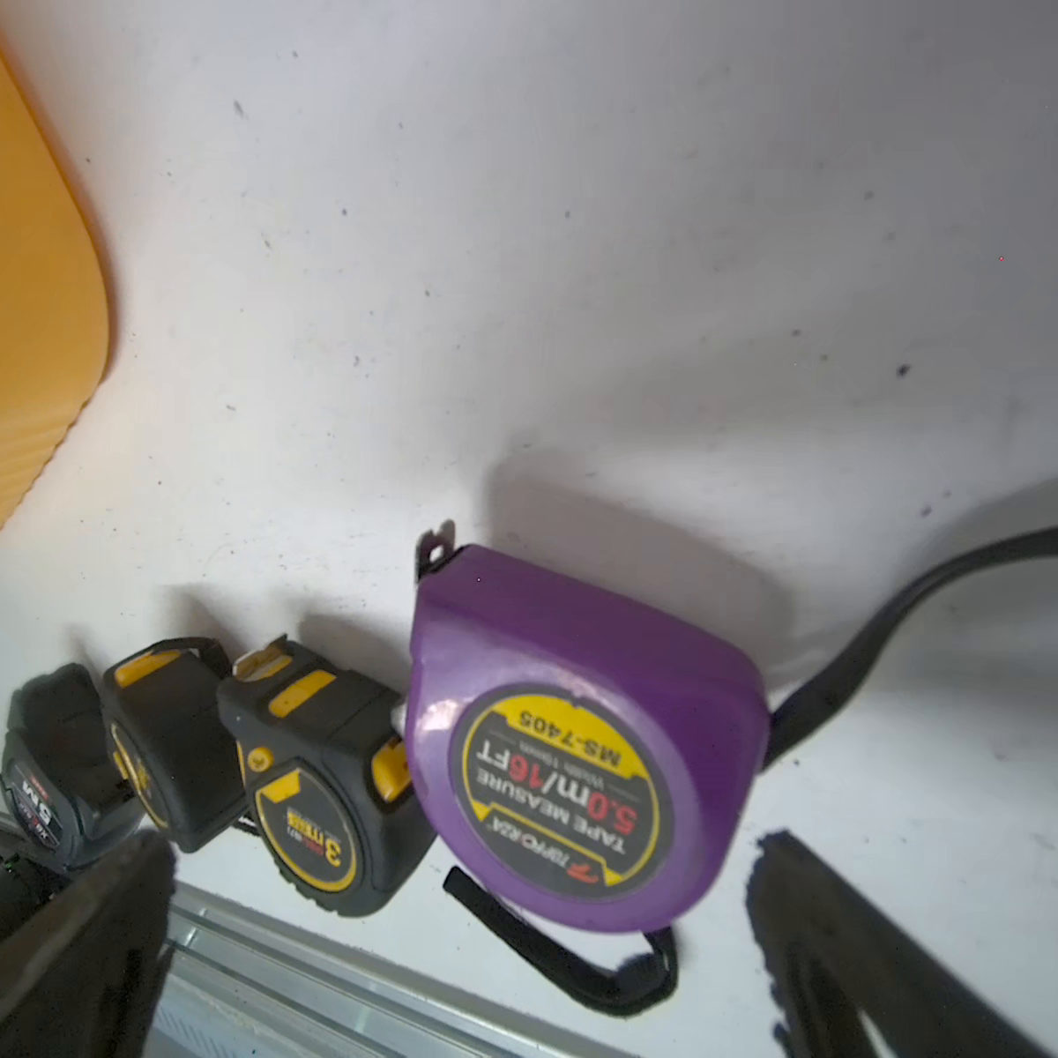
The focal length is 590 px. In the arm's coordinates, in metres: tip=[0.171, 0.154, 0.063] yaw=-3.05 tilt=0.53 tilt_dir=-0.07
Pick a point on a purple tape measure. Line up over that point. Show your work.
Purple tape measure: at (577, 741)
Going straight down, the gripper lands at: (515, 767)
Gap right in the picture ≈ 0.011 m
Gap up in the picture ≈ 0.010 m
Picture right, in the arm's axes = (cos(yaw), sin(yaw)) = (cos(-3.05), sin(-3.05)) = (-0.996, -0.091)
Picture up, in the arm's axes = (-sin(yaw), cos(yaw)) = (0.091, -0.996)
Move = gap right × picture right + gap up × picture up = 0.011 × (-0.996, -0.091) + 0.010 × (0.091, -0.996) = (-0.010, -0.011) m
New position = tip + move = (0.171, 0.154) + (-0.010, -0.011) = (0.161, 0.143) m
Length of the move = √((-0.010)² + (-0.011)²) = 0.015 m
Lined up before the move (within 0.02 m)? 0.015 < 0.02, so yes
